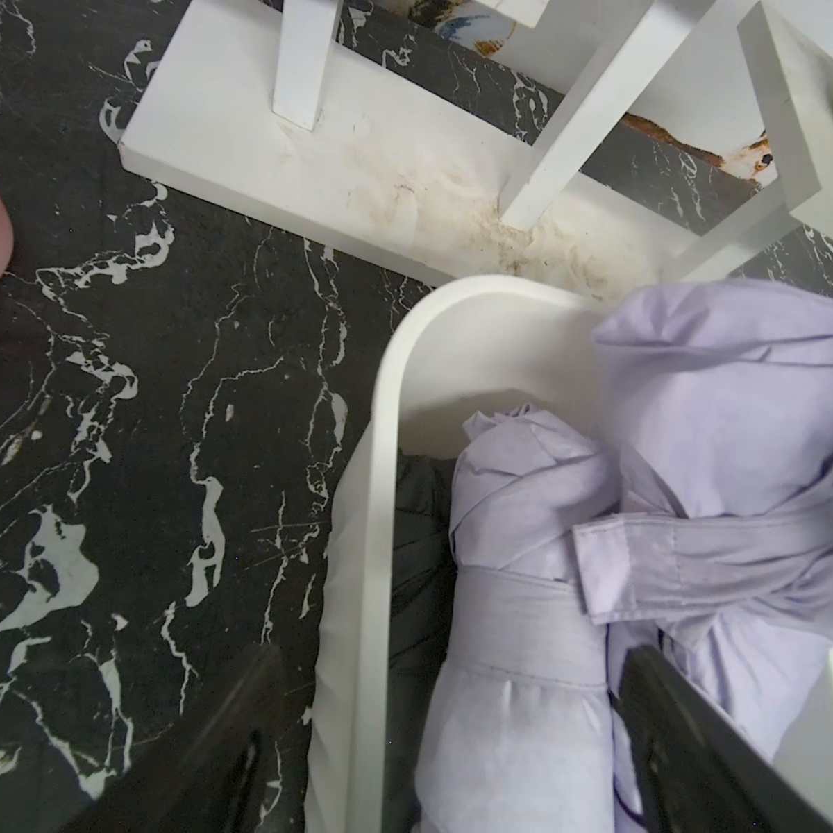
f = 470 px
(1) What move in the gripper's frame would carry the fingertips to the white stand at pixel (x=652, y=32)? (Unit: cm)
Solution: Move 9cm to the right, 14cm up and 21cm forward.
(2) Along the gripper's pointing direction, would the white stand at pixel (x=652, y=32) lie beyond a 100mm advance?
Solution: yes
